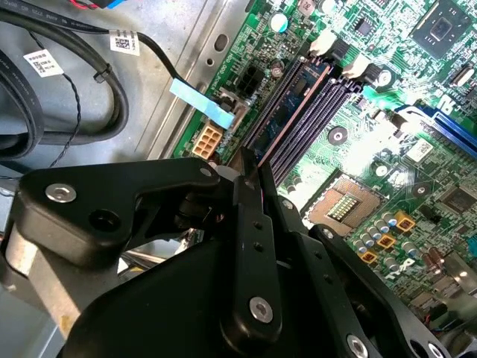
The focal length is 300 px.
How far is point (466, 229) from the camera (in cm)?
21.6
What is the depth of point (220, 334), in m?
0.062
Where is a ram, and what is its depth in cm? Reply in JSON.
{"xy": [293, 98], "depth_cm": 16.0}
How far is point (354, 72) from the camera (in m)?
0.142
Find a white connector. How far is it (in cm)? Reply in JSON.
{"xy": [208, 139], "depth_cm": 16.4}
